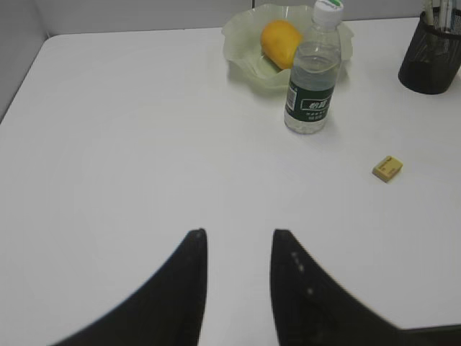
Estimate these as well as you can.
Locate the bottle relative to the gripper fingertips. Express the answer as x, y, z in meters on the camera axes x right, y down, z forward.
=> (0.099, -0.156, 0.294)
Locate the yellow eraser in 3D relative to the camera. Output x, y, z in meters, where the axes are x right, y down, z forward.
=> (0.197, 0.007, 0.441)
